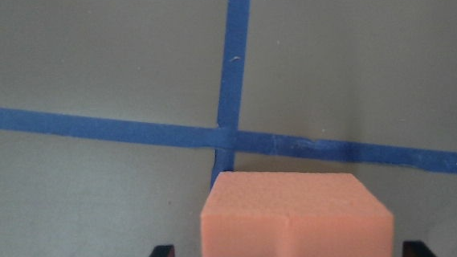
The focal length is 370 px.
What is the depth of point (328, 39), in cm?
16.9
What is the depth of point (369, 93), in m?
0.169
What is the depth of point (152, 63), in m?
0.171
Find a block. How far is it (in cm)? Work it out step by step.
Location: (293, 240)
Edges: (201, 240), (392, 240)
Apparent size = 392 - 201 = 191 px
Real size ≈ 5.6 cm
Distance = focal length * real size / apparent size = 370 * 5.6 / 191 = 10.8 cm
